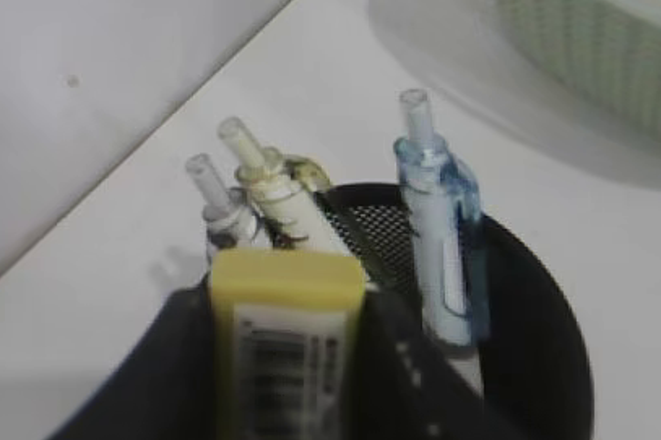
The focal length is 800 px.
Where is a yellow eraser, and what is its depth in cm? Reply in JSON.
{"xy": [285, 374], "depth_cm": 10.7}
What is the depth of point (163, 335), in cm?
10.1
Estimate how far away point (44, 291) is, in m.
0.294
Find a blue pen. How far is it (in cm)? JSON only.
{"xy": [440, 228], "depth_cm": 15.9}
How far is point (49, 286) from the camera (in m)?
0.294
